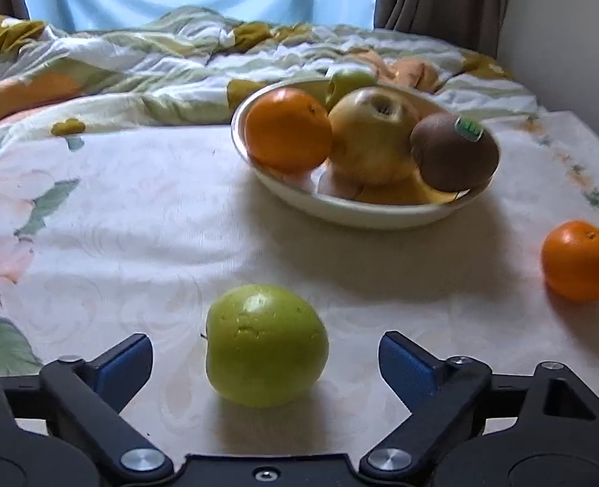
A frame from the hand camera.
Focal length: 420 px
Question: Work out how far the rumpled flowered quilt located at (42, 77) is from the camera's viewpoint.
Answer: 69.6 cm

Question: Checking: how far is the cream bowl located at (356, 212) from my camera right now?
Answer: 23.1 cm

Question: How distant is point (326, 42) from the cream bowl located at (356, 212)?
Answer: 91.1 cm

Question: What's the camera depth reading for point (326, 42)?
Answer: 99.2 cm

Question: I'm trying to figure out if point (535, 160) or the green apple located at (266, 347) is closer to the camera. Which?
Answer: the green apple located at (266, 347)

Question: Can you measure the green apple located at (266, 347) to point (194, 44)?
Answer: 99.3 cm

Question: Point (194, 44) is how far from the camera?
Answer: 94.7 cm

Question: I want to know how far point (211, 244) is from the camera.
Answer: 24.9 cm

